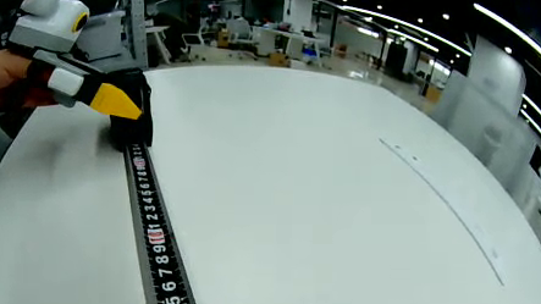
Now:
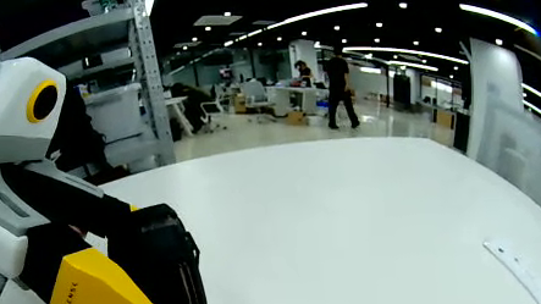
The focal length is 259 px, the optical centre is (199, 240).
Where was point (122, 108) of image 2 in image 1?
[105, 31]
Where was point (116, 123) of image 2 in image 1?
[98, 45]
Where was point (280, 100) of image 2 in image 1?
[264, 41]
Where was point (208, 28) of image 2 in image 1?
out of view
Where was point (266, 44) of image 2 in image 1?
out of view
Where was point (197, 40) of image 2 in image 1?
out of view
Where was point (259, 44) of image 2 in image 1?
out of view
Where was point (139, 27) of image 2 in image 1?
out of view
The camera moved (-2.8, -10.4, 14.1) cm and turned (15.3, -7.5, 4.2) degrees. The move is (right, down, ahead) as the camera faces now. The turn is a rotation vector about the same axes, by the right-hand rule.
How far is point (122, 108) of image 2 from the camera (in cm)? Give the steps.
Match in image 1: (105, 31)
Lens distortion: too large to triangulate
Depth by eye ≈ 107.5 cm
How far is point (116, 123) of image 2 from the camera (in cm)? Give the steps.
Match in image 1: (98, 45)
Lens distortion: too large to triangulate
Depth by eye ≈ 110.8 cm
